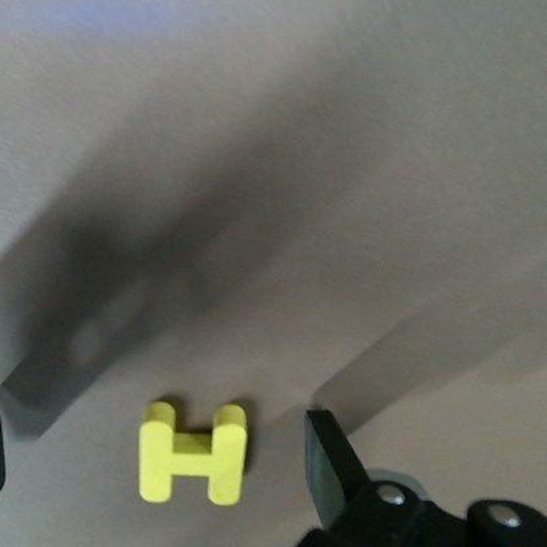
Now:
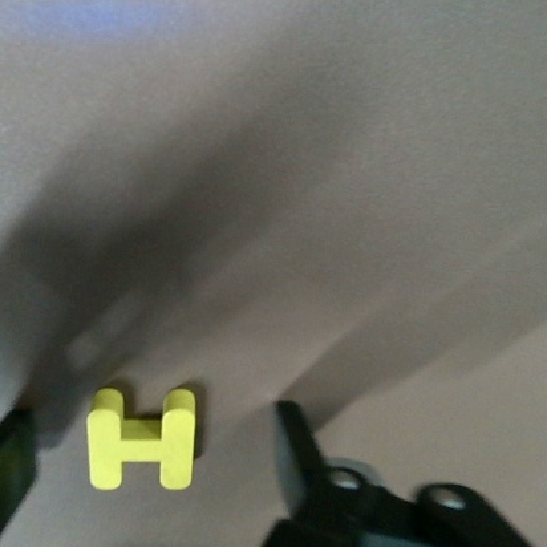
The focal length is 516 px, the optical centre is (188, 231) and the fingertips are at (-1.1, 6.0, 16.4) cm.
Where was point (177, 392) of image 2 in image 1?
[228, 407]
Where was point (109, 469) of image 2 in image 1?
[159, 482]
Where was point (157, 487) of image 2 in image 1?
[206, 502]
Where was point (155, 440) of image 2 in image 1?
[205, 454]
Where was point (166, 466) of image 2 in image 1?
[215, 481]
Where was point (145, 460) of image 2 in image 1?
[194, 474]
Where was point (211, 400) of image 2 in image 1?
[258, 413]
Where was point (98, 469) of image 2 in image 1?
[149, 481]
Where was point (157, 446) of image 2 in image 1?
[206, 461]
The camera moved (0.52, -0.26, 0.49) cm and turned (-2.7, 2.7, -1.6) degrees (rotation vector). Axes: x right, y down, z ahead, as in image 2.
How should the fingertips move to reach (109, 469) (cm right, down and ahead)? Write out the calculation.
In image 1: (159, 482)
Lens distortion: small
With the camera's turn undone = (159, 482) rotated by (2.7, -2.7, 1.6) degrees = (129, 452)
Parallax in x = 129 - 109 = 20 px
Pixels from centre = 129 - 188 = -59 px
Depth = (focal length * move right - pixels from centre * move ahead) / parallax = (516 * 0.52 - (-59) * 0.49) / 20 = (268.32 - (-28.91)) / 20 = 297.23 / 20 = 14.9 cm
Right of the camera = (x - centre x) * depth / focal length = (109 - 188) * 14.9 / 516 = -2.3 cm
Down from the camera = (y - centre y) * depth / focal length = (469 - 231) * 14.9 / 516 = 6.9 cm
Offset = (right, down, depth) - fingertips = (-2.3, 6.9, 14.9) - (-1.1, 6.0, 16.4) = (-1.2, 0.9, -1.5) cm
Between the fingers? yes
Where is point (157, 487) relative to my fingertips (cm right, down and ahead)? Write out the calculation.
In image 1: (206, 502)
Lens distortion: small
With the camera's turn undone = (206, 502) rotated by (2.7, -2.7, 1.6) degrees = (174, 472)
Parallax in x = 174 - 157 = 17 px
Pixels from centre = 174 - 188 = -14 px
Depth = (focal length * move right - pixels from centre * move ahead) / parallax = (516 * 0.52 - (-14) * 0.49) / 17 = (268.32 - (-6.86)) / 17 = 275.18 / 17 = 16.2 cm
Right of the camera = (x - centre x) * depth / focal length = (157 - 188) * 16.2 / 516 = -1.0 cm
Down from the camera = (y - centre y) * depth / focal length = (487 - 231) * 16.2 / 516 = 8.0 cm
Offset = (right, down, depth) - fingertips = (-1.0, 8.0, 16.2) - (-1.1, 6.0, 16.4) = (0.1, 2.0, -0.2) cm
Between the fingers? no
